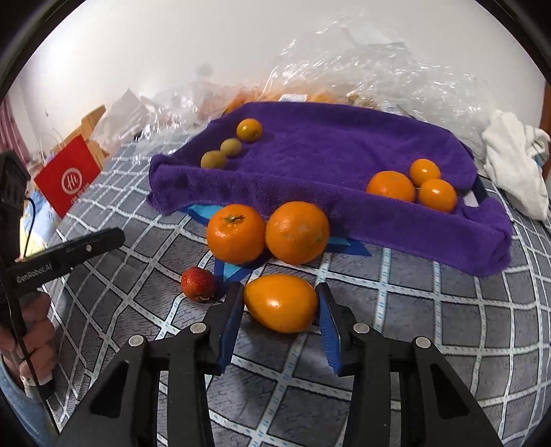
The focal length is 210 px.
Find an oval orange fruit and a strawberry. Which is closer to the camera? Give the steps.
Oval orange fruit: pixel (280, 303), depth ≈ 9.7 cm
Strawberry: pixel (198, 283), depth ≈ 12.2 cm
Depths: 9.7 < 12.2
Answer: oval orange fruit
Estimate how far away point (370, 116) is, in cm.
24.6
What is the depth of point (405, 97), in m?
0.264
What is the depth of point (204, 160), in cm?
20.9
